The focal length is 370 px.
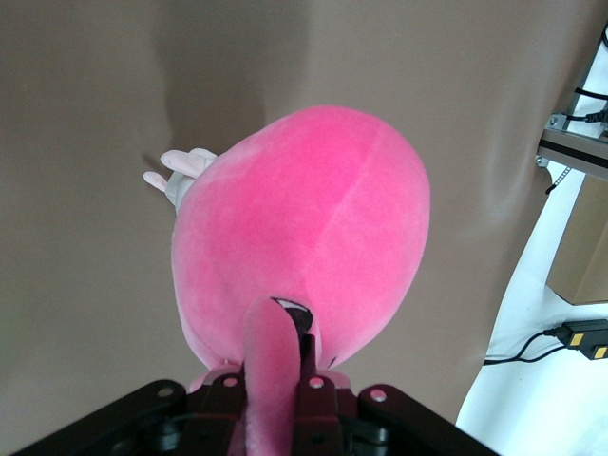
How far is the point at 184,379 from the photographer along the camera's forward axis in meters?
0.67

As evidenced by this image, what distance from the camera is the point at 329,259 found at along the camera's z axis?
6.69 inches

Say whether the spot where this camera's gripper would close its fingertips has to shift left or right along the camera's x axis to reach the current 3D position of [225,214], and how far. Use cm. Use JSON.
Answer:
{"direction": "left", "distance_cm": 2.9}

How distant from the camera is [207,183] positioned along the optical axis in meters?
0.20

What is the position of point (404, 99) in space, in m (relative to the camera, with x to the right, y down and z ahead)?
(0.134, -0.183, 0.507)

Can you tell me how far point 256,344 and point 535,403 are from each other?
3.138 ft

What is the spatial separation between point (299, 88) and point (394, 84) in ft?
0.42

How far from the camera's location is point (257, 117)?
493mm

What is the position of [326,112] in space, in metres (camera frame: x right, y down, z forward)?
(0.011, -0.069, 0.211)

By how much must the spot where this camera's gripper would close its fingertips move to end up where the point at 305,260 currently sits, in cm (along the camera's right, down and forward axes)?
(1.0, -4.9, 0.2)

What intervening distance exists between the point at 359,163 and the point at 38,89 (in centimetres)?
45.8

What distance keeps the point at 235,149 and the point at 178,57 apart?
0.32 meters

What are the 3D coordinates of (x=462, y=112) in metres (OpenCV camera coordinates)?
(0.223, -0.172, 0.526)

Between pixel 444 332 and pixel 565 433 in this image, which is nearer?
pixel 444 332

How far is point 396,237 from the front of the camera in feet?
0.62

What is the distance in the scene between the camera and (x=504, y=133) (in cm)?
54.9

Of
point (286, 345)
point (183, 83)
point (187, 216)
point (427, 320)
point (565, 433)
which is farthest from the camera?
point (565, 433)

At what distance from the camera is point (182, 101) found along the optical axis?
1.547ft

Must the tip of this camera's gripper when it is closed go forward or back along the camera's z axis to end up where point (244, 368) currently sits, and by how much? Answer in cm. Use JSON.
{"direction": "back", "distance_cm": 3.8}

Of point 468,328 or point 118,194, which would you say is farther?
point 468,328

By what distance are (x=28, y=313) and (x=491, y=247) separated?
2.511ft

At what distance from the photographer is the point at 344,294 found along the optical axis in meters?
0.17

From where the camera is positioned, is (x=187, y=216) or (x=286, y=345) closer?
(x=286, y=345)

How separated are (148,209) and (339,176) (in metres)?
0.42

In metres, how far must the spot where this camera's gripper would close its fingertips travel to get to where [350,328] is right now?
0.04

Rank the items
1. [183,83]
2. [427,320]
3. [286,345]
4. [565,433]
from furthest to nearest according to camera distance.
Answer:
[565,433], [427,320], [183,83], [286,345]

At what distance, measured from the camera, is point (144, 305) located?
594 mm
